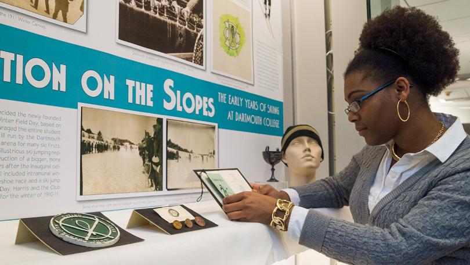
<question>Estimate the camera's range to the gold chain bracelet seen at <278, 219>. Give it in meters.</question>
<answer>1.199</answer>
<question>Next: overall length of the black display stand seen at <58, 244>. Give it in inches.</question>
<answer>8.7</answer>
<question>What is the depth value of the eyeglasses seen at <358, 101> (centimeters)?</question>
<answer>126.9</answer>
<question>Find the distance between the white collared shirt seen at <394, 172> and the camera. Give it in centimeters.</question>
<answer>125.3</answer>
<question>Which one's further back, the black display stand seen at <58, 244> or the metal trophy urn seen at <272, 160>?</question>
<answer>metal trophy urn</answer>
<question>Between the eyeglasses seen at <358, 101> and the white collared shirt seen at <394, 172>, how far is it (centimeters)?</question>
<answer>18.1</answer>
